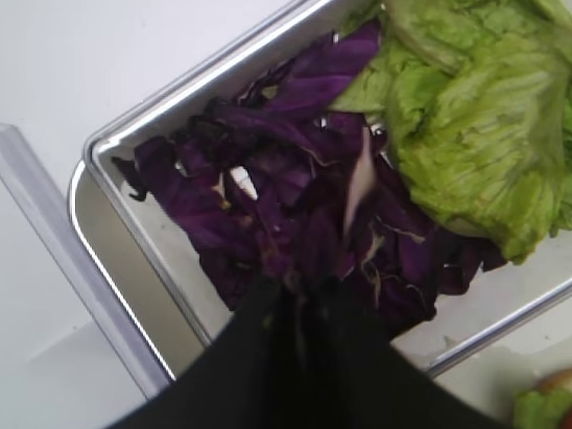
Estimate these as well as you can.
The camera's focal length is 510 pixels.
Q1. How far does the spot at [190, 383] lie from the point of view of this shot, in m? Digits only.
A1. 0.075

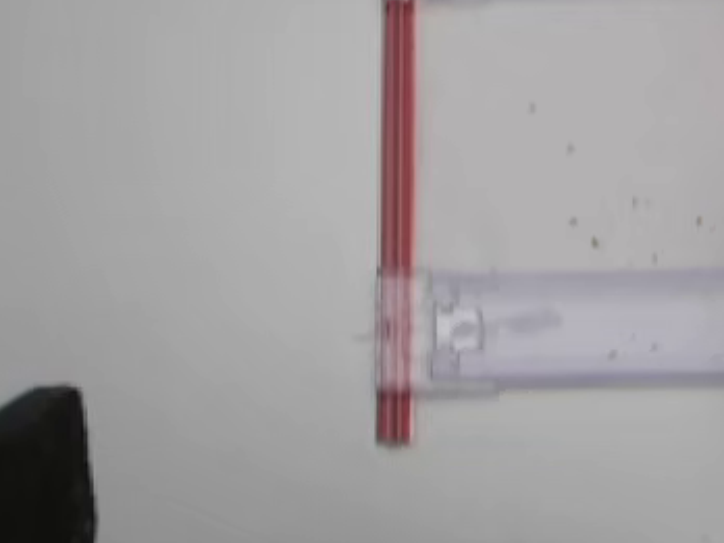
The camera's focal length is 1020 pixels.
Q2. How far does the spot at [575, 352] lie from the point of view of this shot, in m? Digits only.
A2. 0.304

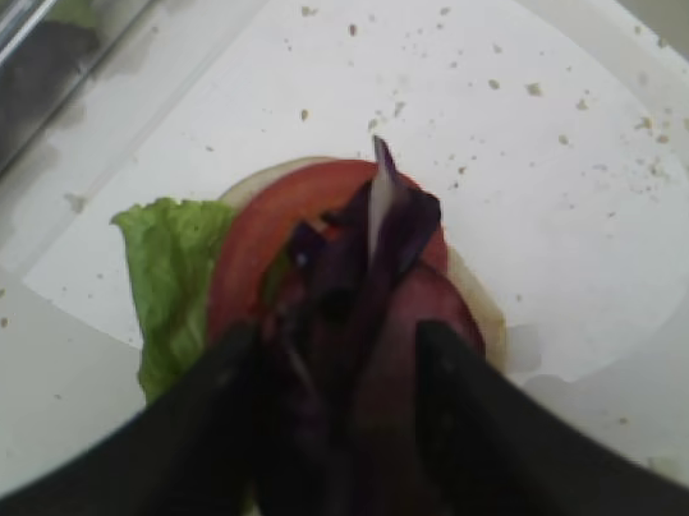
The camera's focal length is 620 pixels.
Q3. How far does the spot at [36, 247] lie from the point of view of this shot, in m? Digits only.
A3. 0.175

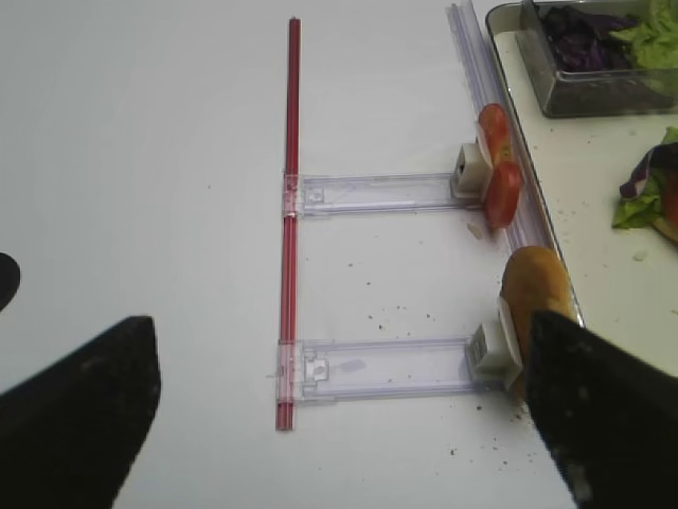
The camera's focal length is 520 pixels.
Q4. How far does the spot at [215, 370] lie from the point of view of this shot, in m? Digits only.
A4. 0.333

